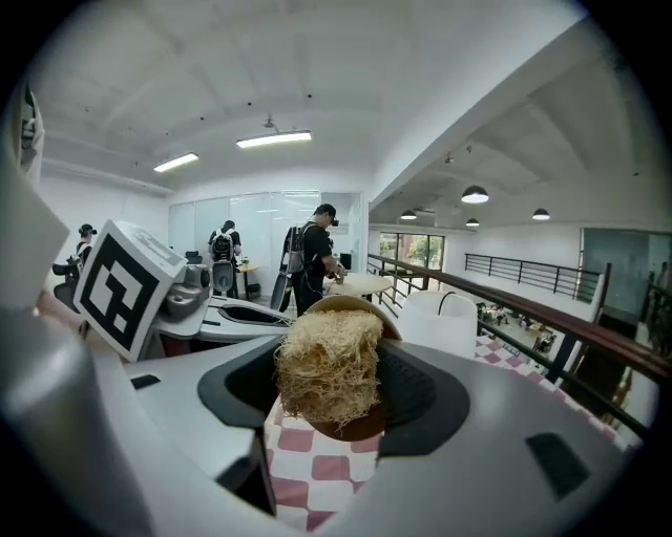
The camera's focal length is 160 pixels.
A string stretched from the point at [249, 127] to the point at [471, 277] would measure nine hundred forty centimetres.
Of the point at [372, 134] and the point at [439, 246], the shallower in depth is the point at [372, 134].
Depth comparison of the point at [461, 256] and the point at [236, 147]: the farther is the point at [461, 256].
Looking through the camera, the point at [240, 290] is about three hundred forty-seven centimetres away.
When the point at [471, 277] and the point at [249, 127] are compared by distance to the camera, the closer is the point at [249, 127].
